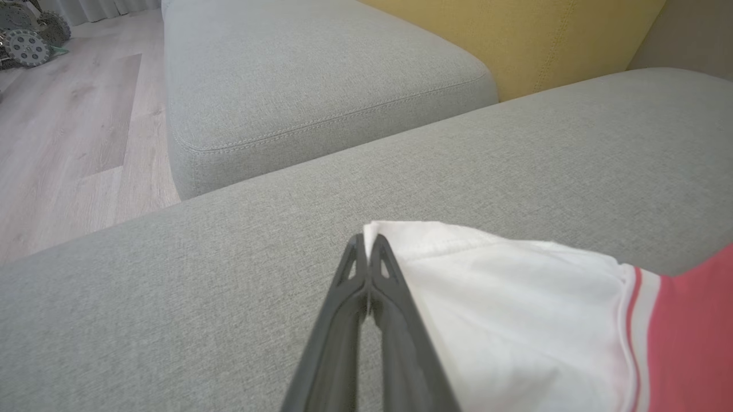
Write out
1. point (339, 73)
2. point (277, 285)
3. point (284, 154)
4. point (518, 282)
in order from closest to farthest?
point (518, 282) < point (277, 285) < point (284, 154) < point (339, 73)

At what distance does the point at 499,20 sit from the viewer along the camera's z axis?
1.644 ft

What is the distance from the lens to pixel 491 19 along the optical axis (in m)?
0.513

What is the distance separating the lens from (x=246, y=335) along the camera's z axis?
15.1 cm

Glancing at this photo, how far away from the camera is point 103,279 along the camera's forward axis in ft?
0.601

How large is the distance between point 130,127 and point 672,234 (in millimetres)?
1439

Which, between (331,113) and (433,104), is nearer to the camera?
(331,113)

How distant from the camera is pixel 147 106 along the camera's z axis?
3.732 ft

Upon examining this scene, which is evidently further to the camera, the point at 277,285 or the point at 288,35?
the point at 288,35

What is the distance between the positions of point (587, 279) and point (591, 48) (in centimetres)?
53.6

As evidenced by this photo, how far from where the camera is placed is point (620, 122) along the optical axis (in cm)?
28.4

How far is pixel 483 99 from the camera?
494 mm

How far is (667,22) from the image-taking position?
1.642ft

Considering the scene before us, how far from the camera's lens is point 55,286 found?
0.595 feet

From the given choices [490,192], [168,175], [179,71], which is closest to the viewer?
[490,192]

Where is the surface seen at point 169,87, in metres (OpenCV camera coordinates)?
(-0.343, -0.230, 0.475)

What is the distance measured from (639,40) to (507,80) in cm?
28.4

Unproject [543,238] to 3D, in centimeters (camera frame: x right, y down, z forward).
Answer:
(11.6, 1.3, 18.2)

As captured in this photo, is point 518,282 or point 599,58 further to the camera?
point 599,58

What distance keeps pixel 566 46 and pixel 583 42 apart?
0.110 ft

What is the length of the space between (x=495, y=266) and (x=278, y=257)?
0.435 ft

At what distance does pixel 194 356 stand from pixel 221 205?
0.418ft

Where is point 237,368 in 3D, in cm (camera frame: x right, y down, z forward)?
(-6.5, 7.6, 13.9)
